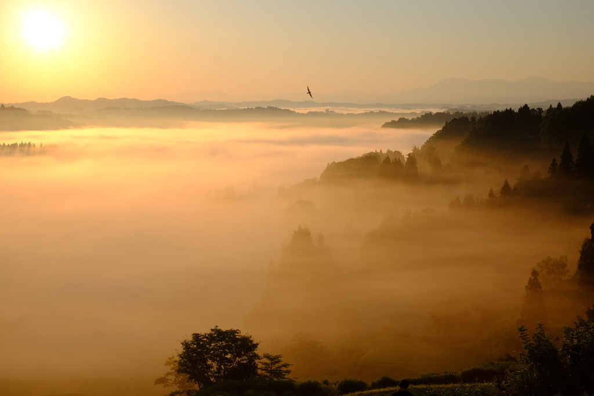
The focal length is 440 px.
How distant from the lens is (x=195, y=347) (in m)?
66.8

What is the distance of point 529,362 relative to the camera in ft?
116

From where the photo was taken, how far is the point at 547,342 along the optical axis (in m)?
33.8

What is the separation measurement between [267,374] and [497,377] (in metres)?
36.4

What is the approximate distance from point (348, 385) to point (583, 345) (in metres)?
29.7

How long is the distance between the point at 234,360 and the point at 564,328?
149 ft

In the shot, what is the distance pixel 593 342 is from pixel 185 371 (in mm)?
52491

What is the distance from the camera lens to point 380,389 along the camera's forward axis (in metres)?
47.5

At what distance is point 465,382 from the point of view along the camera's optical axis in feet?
183

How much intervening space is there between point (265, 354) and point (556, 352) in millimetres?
45298

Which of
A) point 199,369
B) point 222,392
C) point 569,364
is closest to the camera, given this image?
point 569,364

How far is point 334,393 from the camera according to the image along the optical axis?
5472 centimetres

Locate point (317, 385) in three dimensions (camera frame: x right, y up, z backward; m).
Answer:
(2.45, -23.02, -54.12)

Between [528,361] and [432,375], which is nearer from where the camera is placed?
[528,361]

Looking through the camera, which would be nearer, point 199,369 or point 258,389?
point 258,389

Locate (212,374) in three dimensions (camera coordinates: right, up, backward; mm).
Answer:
(-12658, -26352, -65812)

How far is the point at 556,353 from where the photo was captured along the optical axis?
3388cm

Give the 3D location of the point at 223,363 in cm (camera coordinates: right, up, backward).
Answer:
(-1108, -2476, -6619)

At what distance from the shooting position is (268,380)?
56.0 meters

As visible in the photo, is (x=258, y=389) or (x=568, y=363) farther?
(x=258, y=389)

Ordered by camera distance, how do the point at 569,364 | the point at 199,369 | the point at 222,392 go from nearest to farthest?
1. the point at 569,364
2. the point at 222,392
3. the point at 199,369

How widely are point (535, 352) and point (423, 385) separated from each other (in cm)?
1535

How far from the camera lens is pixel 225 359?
66.4m
